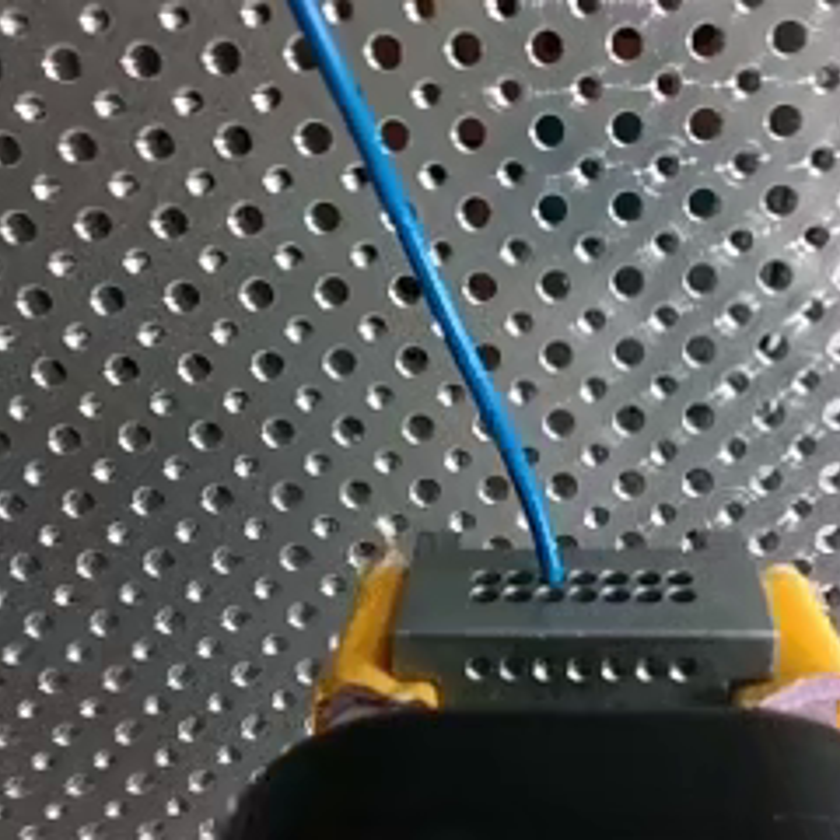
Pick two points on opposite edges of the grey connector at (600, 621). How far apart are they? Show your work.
Physical size ≈ 4.1 cm
Edges: (393, 621), (771, 621)
Size in pixels = 771 − 393 = 378 px
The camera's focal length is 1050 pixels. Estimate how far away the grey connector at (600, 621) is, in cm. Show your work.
Depth = focal length × physical size ÷ size in pixels = 1050 × 4.1 ÷ 378 = 11.4 cm
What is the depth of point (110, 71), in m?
0.27
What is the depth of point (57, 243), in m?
0.28
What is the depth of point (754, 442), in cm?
30.5
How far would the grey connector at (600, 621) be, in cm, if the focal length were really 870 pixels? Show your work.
Depth = focal length × physical size ÷ size in pixels = 870 × 4.1 ÷ 378 = 9.4 cm
